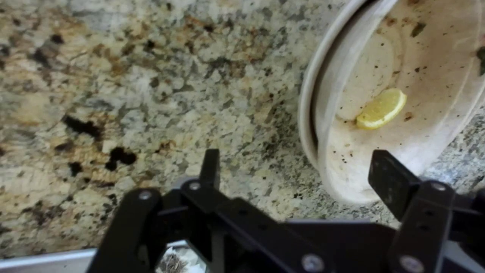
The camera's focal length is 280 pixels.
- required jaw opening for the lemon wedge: 29 mm
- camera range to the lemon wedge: 278 mm
